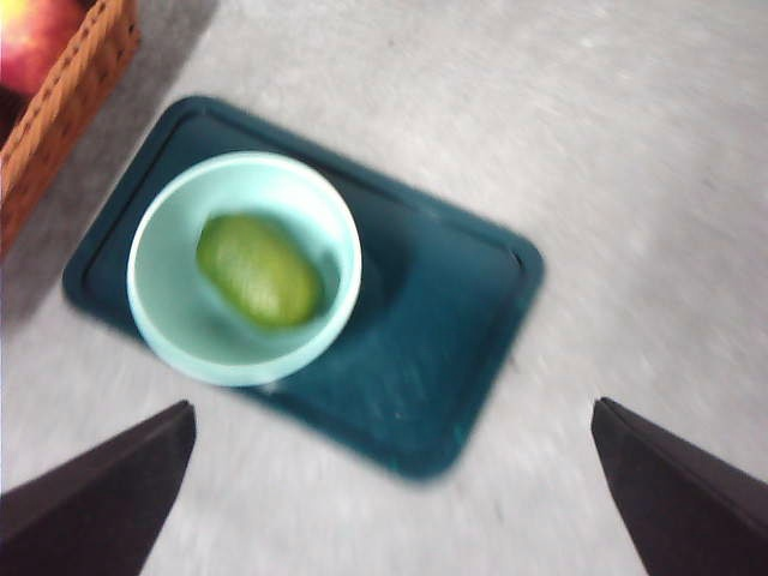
Question: After a vertical cut through the gripper's center, which piece, left or right, should I keep to hold on to the avocado?
Answer: left

Question: Would the left arm have the shorter reach to the avocado, if arms stood at the photo's left and right edges?
Answer: yes

Question: If the hand sits mid-frame, which side of it, right or left, has more room to spare because of the bowl located at <168, 323>?
Answer: right

